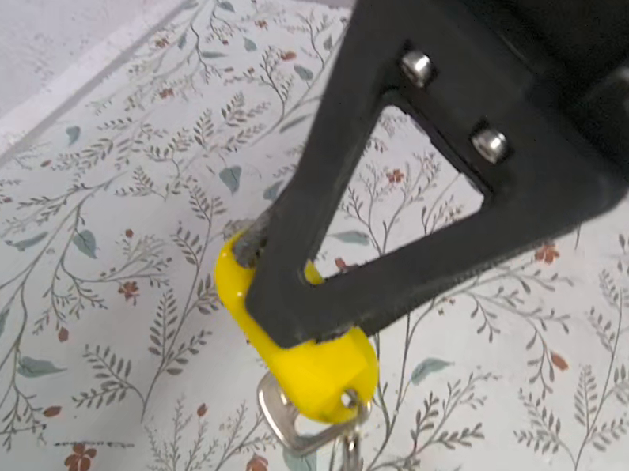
Input: how far behind the yellow key tag located at column 318, row 372, depth-wise, is the spot at pixel column 77, row 344?
A. 13.5 cm B. 23.3 cm C. 69.0 cm D. 40.1 cm
Output: B.
Input: How much distance separates the camera from the spot at pixel column 314, row 28?
A. 13.3 cm B. 27.8 cm C. 58.2 cm D. 121.8 cm
Output: C.
Input: Say the depth of the spot at pixel column 86, row 197.
A. 20.9 cm B. 44.5 cm C. 9.8 cm D. 4.6 cm
Output: B.
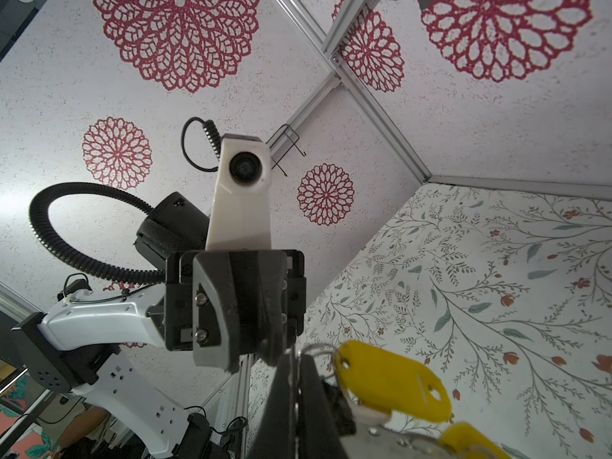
Input: How much distance separates the camera from the yellow key located at column 390, row 385?
A. 85.9 cm B. 9.8 cm C. 20.2 cm D. 41.6 cm
Output: B.
Input: Say the depth of the spot at pixel column 397, row 102.
A. 62.1 cm B. 27.4 cm C. 41.3 cm D. 93.5 cm
Output: A.
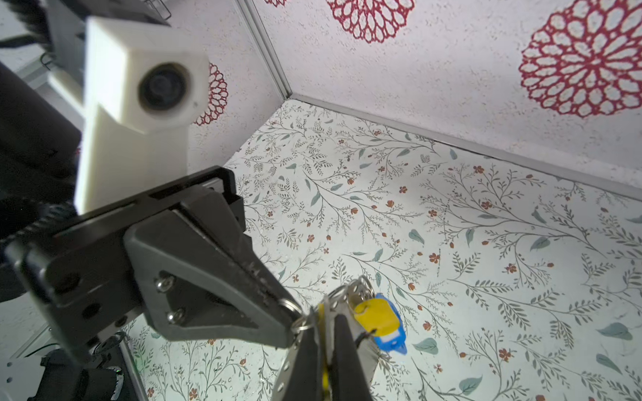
Input: How much distance separates the camera from the spot at pixel column 206, row 15?
A. 39.9 cm B. 148.2 cm C. 61.7 cm D. 95.7 cm
Output: C.
Input: Say the depth of the spot at pixel column 478, row 308.
A. 4.6 cm B. 9.1 cm C. 35.7 cm D. 18.0 cm
Output: C.
